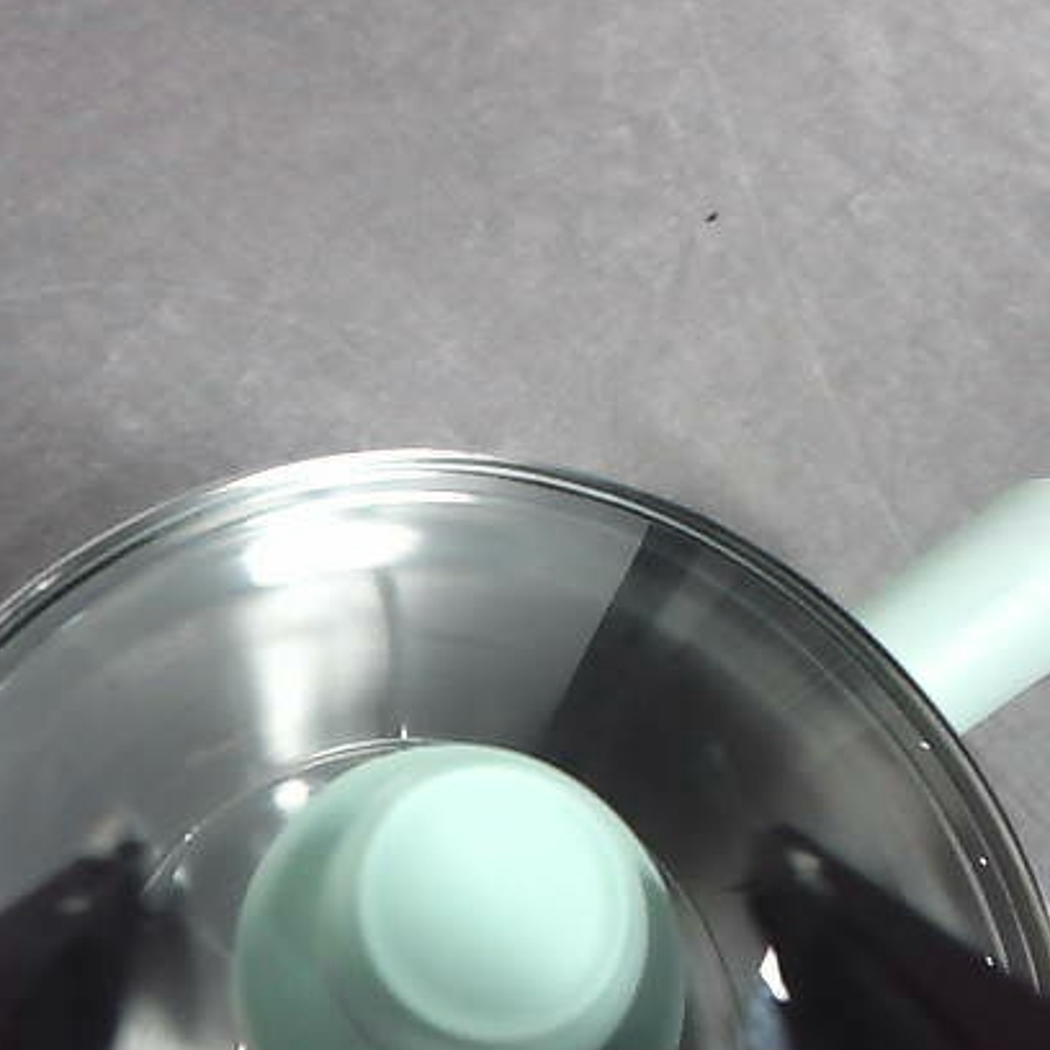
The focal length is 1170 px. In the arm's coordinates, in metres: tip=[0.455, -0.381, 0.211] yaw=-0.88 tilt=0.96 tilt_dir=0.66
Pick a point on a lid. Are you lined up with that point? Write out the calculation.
Lid: at (292, 624)
Going straight down, the gripper lands at: (461, 868)
Offset right in the picture ≈ -0.024 m
Offset up in the picture ≈ 0.051 m
Picture right, in the arm's axes = (cos(yaw), sin(yaw)) = (cos(-0.88), sin(-0.88)) = (0.637, -0.771)
Picture up, in the arm's axes = (-sin(yaw), cos(yaw)) = (0.771, 0.637)
Move = offset right · picture right + offset up · picture up = -0.024 · (0.637, -0.771) + 0.051 · (0.771, 0.637) = (0.024, 0.051) m
New position = tip + move = (0.455, -0.381) + (0.024, 0.051) = (0.479, -0.330) m
Distance to move = √(0.024² + 0.051²) = 0.056 m
Lined up (within 0.02 m)? 0.056 ≥ 0.02, so no
